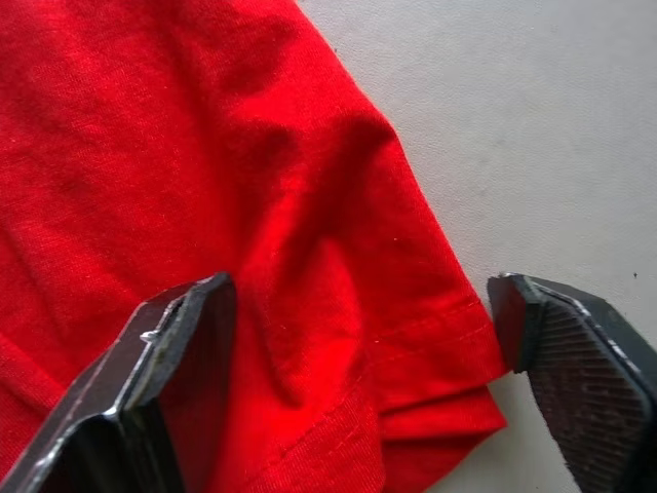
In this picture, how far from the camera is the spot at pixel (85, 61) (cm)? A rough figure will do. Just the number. 9
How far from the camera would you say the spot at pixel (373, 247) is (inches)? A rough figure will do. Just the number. 4
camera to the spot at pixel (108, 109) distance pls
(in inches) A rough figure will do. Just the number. 4
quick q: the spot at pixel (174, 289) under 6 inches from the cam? Yes.
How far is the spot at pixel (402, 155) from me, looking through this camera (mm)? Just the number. 100
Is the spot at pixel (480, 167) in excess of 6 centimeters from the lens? Yes.
